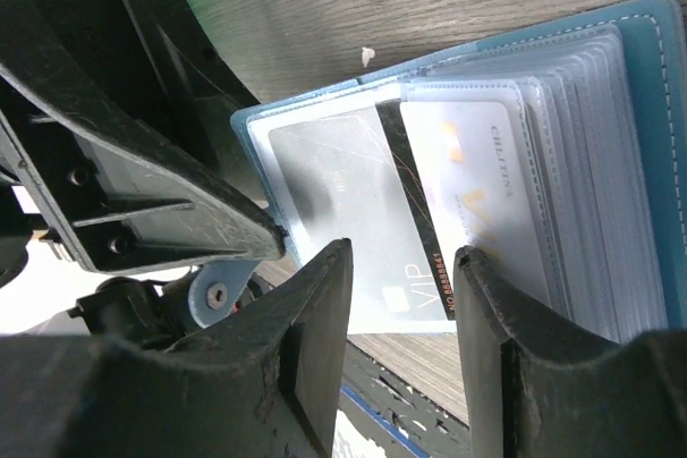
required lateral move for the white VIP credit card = right
